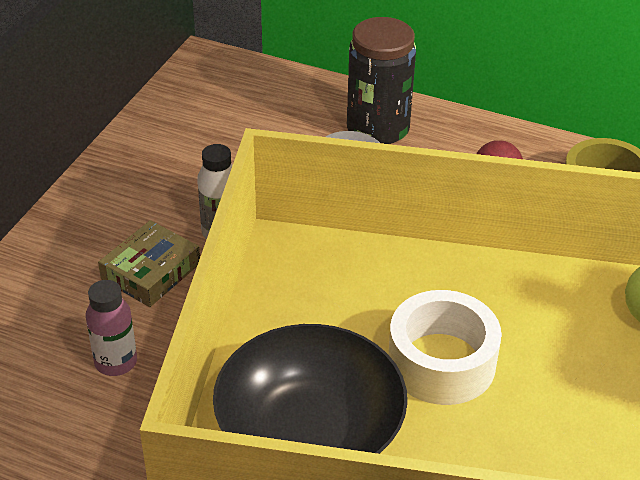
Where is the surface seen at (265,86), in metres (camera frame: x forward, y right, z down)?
(1.474, -0.069, -0.195)

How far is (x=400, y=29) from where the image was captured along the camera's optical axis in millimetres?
1324

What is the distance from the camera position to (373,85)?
132.4 centimetres

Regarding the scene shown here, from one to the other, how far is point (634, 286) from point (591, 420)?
0.15m

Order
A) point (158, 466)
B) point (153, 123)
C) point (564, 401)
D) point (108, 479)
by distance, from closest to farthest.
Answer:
point (158, 466) < point (108, 479) < point (564, 401) < point (153, 123)

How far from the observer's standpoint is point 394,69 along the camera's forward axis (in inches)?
51.56

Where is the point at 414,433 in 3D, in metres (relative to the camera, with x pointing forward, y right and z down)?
(1.072, 0.087, 0.179)

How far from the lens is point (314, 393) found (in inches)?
43.33

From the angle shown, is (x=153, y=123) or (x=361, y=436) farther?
(x=153, y=123)

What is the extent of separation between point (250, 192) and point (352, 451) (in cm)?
39.7

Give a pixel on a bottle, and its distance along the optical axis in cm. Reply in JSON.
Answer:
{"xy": [110, 329], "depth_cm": 107.8}

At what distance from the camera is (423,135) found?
1404 millimetres

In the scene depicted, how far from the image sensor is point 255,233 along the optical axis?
4.163ft

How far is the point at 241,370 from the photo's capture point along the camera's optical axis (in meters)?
1.09

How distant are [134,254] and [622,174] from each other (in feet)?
1.66

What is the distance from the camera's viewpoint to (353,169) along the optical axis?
1215mm

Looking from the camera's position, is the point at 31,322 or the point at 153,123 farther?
the point at 153,123

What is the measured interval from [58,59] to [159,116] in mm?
188
